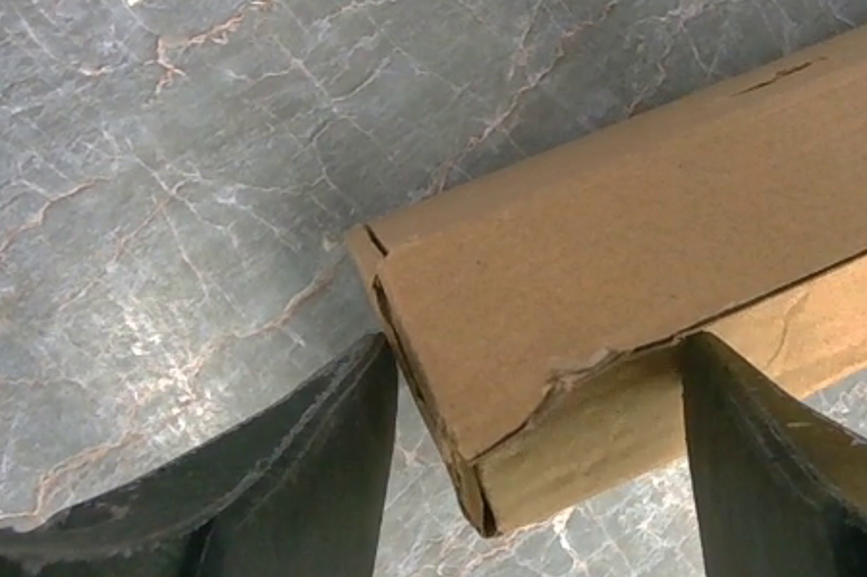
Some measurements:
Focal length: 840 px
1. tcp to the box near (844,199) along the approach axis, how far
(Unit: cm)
Close to 1.6 cm.
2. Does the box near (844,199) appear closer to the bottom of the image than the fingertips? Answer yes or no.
No.
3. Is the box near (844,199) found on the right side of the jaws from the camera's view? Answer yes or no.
yes
